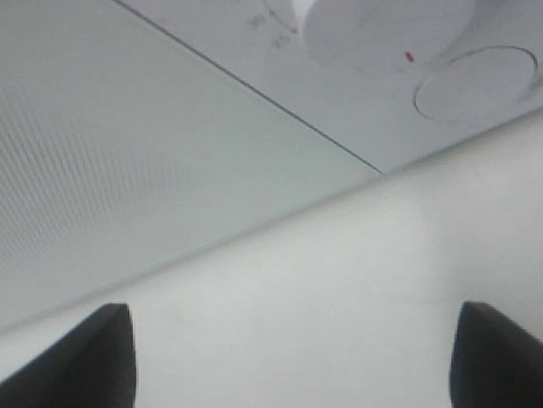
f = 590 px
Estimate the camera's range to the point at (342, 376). Estimated at 22.0 cm.
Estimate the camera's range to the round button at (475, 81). Estimated at 16.8 cm.
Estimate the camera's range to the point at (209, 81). Estimated at 15.5 cm.
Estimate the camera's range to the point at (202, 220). Estimated at 23.5 cm.
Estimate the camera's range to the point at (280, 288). Estimated at 25.1 cm.
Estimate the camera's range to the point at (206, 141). Estimated at 18.2 cm.
